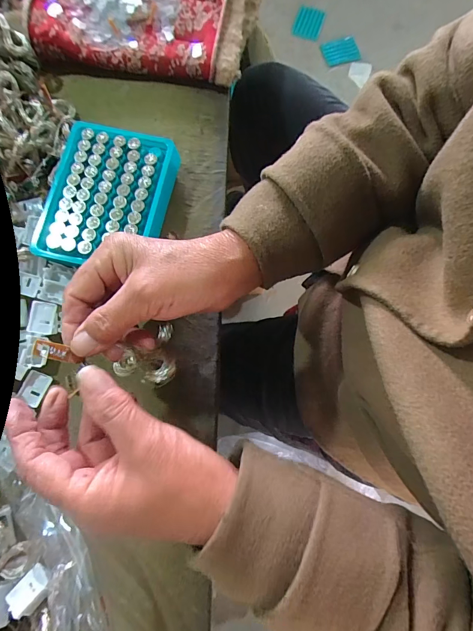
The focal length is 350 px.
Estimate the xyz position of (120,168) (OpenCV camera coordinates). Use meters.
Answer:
(-0.102, -0.129, 0.307)

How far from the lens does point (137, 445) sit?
0.629 ft

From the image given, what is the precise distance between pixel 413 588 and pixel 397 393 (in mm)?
124

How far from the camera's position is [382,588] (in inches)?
7.44

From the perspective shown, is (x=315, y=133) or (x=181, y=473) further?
(x=315, y=133)

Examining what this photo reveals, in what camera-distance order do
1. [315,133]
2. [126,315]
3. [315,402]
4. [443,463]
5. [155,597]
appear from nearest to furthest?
[443,463] → [126,315] → [315,133] → [155,597] → [315,402]

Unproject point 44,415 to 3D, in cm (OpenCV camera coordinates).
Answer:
(-12.3, 6.4, 22.4)

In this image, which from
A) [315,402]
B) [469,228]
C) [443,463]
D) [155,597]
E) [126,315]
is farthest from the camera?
[315,402]

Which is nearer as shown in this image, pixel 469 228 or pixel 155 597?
pixel 469 228

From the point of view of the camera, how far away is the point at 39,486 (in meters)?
0.187

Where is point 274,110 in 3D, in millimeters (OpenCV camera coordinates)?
(48, -259, 442)

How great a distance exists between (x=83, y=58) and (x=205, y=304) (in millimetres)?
300

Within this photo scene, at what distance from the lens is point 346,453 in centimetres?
39.2

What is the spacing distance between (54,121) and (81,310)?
224 millimetres

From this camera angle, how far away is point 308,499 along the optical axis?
0.212 meters

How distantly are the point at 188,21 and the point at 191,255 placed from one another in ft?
0.961

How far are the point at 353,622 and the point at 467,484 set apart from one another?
0.353ft

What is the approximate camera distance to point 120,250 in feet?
0.726

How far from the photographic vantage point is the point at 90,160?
30.6 centimetres

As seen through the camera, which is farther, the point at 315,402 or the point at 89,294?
the point at 315,402

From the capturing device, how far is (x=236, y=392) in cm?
47.6

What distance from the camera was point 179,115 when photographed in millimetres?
347

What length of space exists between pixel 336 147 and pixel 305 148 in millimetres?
20
